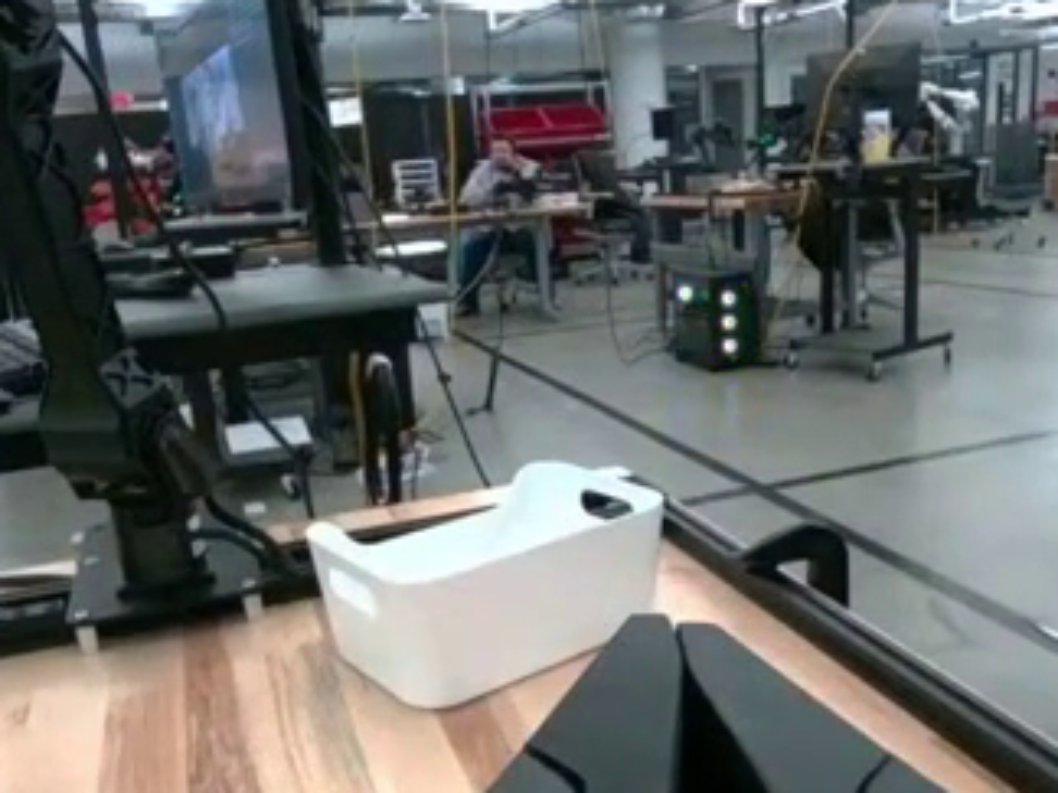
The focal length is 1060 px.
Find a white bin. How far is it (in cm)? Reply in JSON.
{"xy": [491, 575], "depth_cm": 57.7}
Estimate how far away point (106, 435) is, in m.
0.66
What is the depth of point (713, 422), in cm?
433.2
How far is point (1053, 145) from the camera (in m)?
5.99
